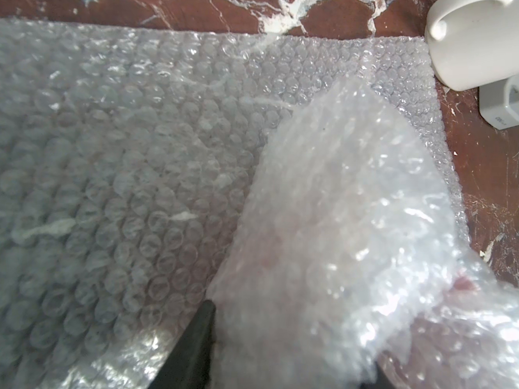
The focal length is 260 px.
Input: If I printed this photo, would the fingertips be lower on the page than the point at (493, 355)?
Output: No.
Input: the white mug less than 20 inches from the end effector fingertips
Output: yes
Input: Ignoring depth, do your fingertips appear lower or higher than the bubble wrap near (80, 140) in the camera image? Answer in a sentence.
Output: The fingertips are lower in the camera image.
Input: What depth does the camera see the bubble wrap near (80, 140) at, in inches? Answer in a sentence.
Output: Looking through the camera, the bubble wrap near (80, 140) is about 4.5 inches away.
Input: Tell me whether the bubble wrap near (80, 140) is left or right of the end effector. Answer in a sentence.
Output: Horizontally, the bubble wrap near (80, 140) is offset from the gripper to the left.
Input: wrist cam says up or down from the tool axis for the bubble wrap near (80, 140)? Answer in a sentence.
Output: Aiming the end effector at the bubble wrap near (80, 140) requires, in the camera image, a move up.
